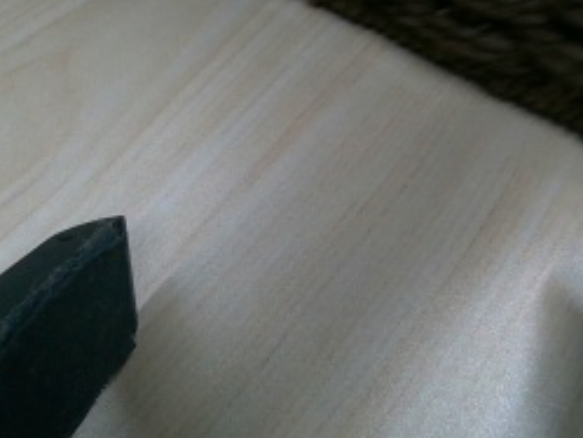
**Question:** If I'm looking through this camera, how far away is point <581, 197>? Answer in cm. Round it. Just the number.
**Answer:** 11

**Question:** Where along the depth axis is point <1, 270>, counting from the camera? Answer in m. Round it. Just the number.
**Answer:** 0.11

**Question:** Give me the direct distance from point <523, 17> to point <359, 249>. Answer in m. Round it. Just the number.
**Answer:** 0.06

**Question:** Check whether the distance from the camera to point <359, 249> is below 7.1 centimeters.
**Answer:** No.

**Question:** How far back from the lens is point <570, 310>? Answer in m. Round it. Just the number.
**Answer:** 0.10

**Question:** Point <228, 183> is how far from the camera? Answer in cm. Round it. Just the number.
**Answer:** 12

